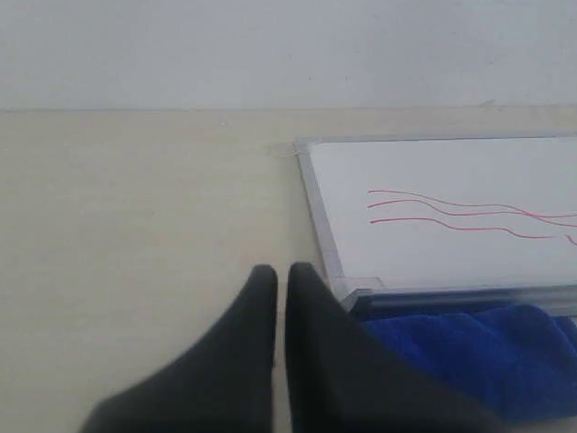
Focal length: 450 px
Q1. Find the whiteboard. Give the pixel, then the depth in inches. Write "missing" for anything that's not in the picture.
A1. (435, 167), 20.7 in

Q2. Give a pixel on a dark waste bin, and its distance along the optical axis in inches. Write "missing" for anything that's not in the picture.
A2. missing

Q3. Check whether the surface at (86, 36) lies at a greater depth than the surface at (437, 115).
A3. No

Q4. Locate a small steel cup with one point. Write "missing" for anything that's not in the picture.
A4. missing

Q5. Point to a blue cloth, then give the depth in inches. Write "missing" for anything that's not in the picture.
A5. (479, 356), 11.6 in

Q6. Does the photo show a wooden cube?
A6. No

